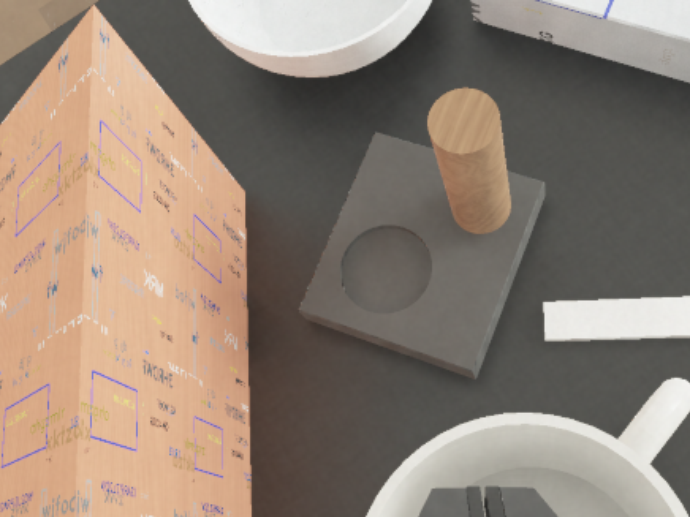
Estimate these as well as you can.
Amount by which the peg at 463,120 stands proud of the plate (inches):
2.5
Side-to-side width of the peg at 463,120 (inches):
0.8
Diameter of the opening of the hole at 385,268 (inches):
1.3
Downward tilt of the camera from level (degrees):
67
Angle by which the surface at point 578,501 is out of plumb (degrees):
90
